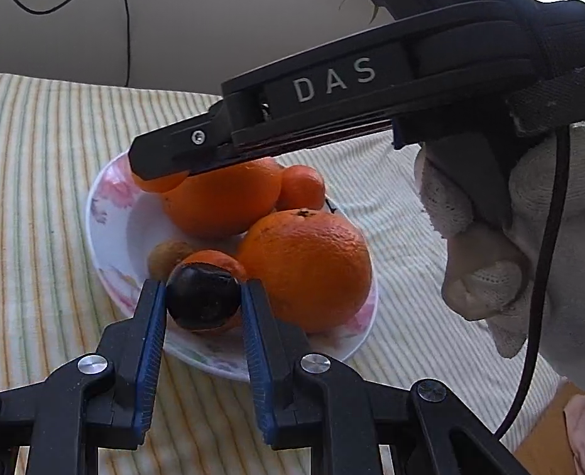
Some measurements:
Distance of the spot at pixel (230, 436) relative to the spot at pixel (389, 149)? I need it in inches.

About 16.3 inches

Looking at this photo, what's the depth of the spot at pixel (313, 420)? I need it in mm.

About 72 millimetres

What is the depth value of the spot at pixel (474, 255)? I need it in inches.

About 4.7 inches

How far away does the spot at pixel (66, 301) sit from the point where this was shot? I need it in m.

About 0.166 metres

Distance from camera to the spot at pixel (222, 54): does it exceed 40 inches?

No

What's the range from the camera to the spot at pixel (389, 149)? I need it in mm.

About 488 millimetres

